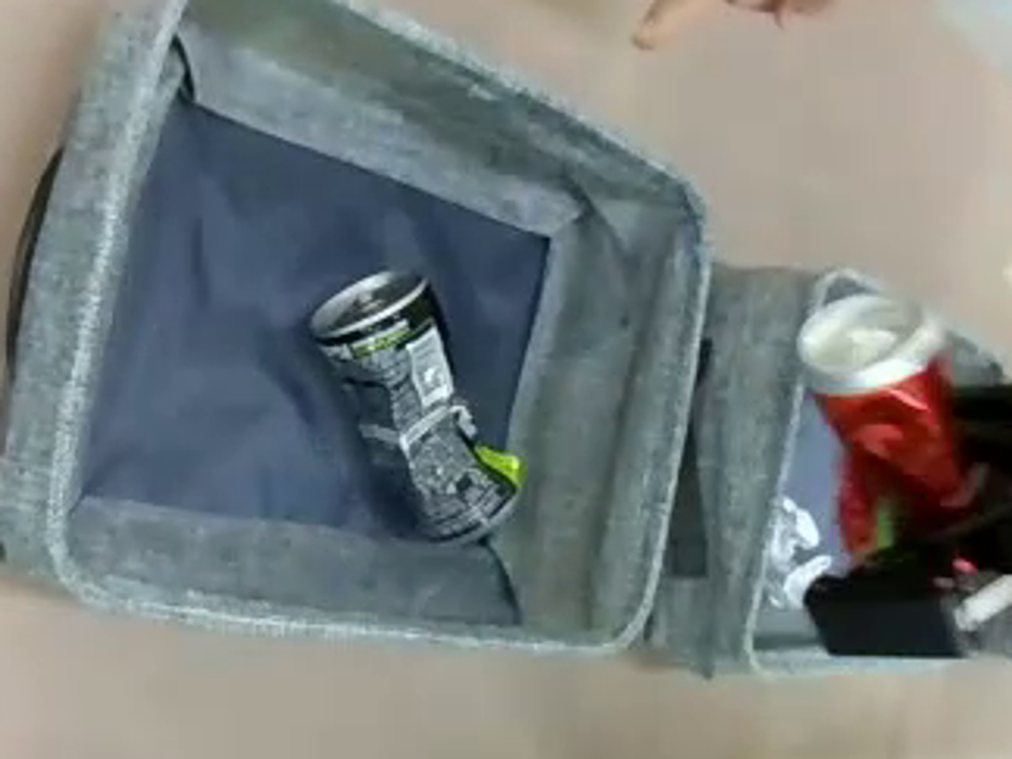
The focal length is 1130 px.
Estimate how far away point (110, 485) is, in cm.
42.3
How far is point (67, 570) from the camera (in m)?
0.34
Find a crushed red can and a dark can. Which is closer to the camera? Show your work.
Crushed red can: pixel (876, 351), depth ~ 35.6 cm
Dark can: pixel (376, 329), depth ~ 43.6 cm
Comparison: 35.6 < 43.6
Closer: crushed red can
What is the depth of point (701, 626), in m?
0.60
